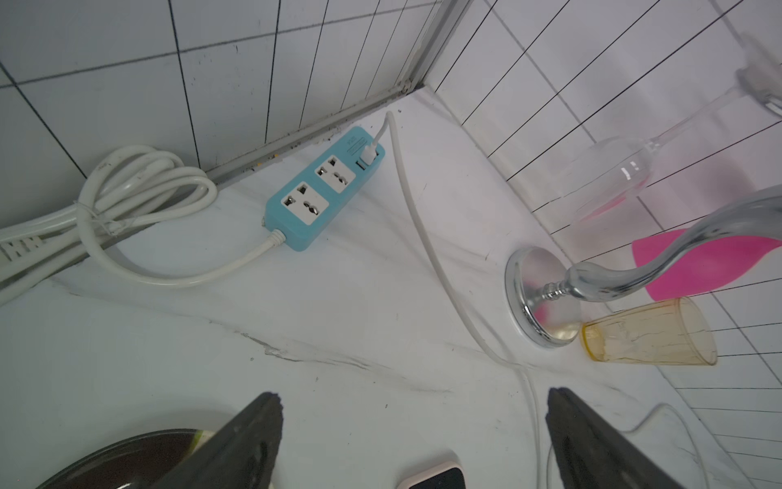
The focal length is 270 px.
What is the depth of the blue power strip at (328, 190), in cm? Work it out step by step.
Real size ≈ 5.2 cm
Endpoints: (304, 169), (344, 205)
Apparent size = √((344 - 304)² + (205 - 169)²) = 54 px
Distance from the camera = focal length · real size / apparent size = 270 · 5.2 / 54 = 26.0 cm
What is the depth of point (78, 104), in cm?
18.2
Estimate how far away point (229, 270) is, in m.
0.238
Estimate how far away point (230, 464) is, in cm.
6.9
